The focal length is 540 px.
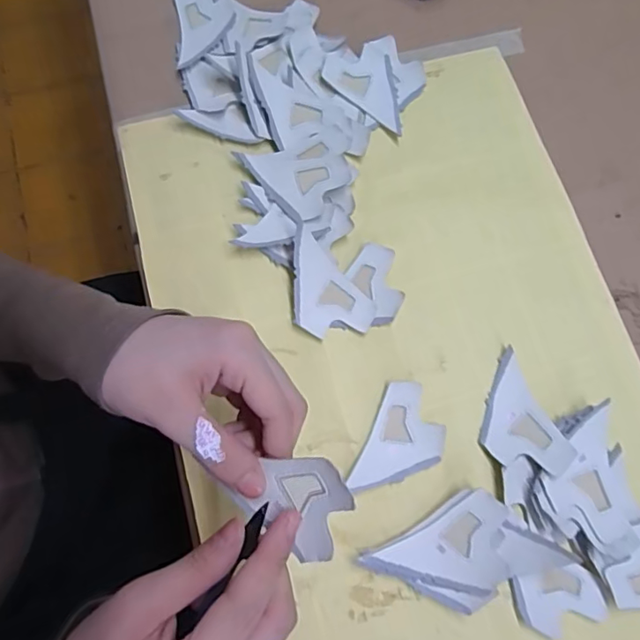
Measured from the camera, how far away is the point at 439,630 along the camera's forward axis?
34.3 centimetres

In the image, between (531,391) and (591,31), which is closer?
(531,391)

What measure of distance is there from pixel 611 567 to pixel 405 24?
415 millimetres

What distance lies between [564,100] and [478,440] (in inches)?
10.87

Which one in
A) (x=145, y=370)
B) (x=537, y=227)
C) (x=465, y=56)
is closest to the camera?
(x=145, y=370)

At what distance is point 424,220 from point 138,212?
0.209 meters

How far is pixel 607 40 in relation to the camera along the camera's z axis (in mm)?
429

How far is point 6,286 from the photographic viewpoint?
282 mm

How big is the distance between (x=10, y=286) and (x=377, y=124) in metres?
0.277

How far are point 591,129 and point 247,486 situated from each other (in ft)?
1.215

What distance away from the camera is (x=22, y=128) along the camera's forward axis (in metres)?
1.198

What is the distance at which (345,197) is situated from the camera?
0.377m

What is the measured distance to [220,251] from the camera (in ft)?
1.259

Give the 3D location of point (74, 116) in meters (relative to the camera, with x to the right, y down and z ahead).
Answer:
(-0.567, -0.476, 1.199)

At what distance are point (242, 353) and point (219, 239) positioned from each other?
15.6 cm

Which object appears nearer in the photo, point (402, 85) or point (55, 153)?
point (402, 85)

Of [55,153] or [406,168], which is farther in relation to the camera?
[55,153]

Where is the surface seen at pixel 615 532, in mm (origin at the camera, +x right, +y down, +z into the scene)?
(176, 123, 338)

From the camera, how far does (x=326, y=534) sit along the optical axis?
0.250 meters

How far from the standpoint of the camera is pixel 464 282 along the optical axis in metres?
0.382

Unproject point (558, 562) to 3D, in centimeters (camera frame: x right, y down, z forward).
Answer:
(13.7, 13.7, 32.8)

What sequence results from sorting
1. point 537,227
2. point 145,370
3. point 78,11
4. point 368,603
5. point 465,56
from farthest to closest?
1. point 78,11
2. point 465,56
3. point 537,227
4. point 368,603
5. point 145,370

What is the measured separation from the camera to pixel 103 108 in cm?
120.0
